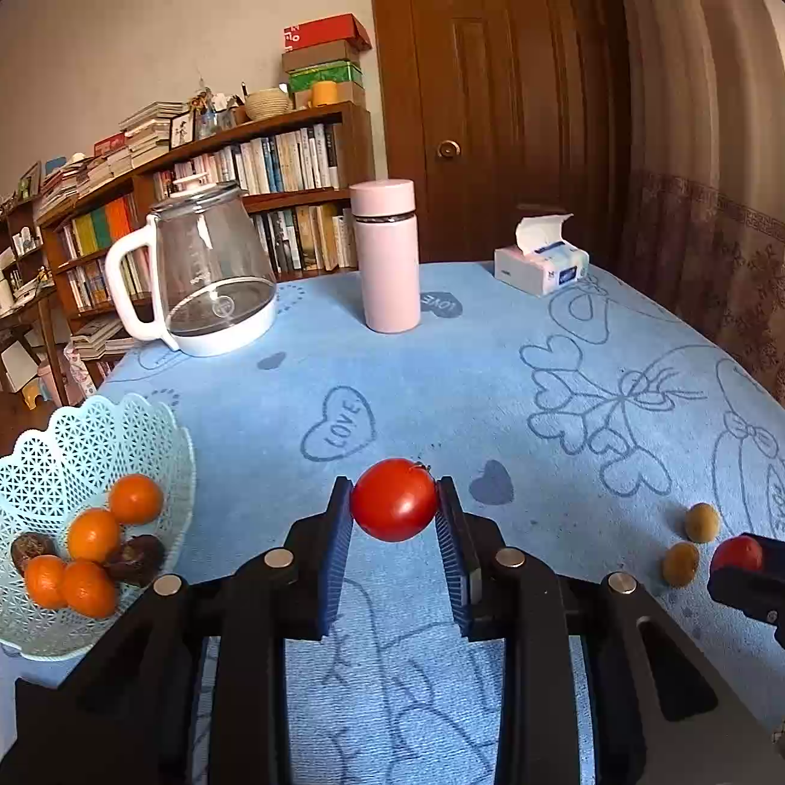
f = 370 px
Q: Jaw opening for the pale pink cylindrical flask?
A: 2.4 inches
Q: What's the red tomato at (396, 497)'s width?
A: 1.0 inches
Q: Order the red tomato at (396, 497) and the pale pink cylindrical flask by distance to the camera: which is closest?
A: the red tomato
